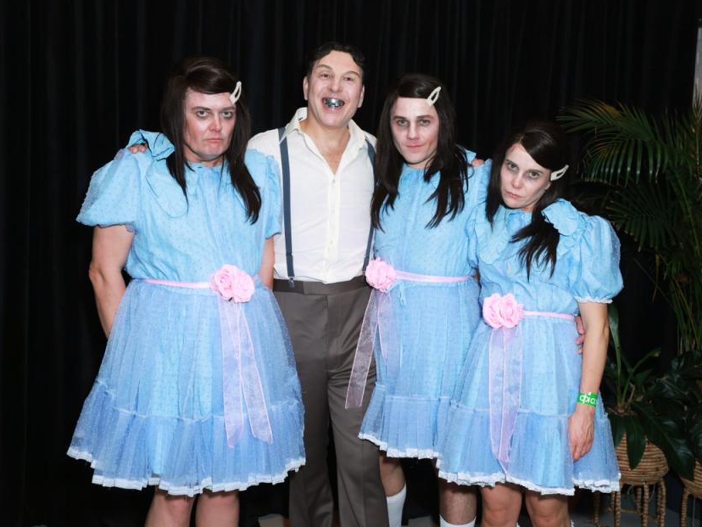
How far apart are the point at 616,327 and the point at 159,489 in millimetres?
2110

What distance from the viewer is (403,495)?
295 centimetres

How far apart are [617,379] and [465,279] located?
1.29 meters

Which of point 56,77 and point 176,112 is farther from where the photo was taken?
point 56,77

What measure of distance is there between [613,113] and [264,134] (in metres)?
1.69

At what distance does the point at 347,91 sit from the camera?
2.54m

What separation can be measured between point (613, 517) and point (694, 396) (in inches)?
29.7

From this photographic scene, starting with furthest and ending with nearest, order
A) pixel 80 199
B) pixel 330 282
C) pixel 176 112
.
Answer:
pixel 80 199
pixel 330 282
pixel 176 112

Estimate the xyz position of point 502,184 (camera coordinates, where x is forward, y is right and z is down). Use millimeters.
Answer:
(2311, 458, -238)

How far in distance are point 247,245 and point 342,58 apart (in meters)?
0.76

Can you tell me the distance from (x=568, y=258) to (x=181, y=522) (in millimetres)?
1360

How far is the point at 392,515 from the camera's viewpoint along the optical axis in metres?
2.93

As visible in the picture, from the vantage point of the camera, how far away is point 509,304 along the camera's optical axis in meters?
2.22

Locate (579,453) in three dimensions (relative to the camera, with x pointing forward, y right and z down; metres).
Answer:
(2.19, 0.65, 0.54)

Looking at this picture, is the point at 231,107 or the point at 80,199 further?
the point at 80,199

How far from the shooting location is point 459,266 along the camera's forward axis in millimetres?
2479

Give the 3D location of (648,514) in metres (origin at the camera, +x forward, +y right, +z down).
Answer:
(3.59, 1.40, 1.18)

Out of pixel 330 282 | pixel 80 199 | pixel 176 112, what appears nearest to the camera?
pixel 176 112

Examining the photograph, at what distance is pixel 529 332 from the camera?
7.34 feet

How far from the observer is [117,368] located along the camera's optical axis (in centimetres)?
214

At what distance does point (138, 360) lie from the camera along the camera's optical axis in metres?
2.11

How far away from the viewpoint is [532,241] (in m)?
2.23

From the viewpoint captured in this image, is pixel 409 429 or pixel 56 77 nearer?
pixel 409 429
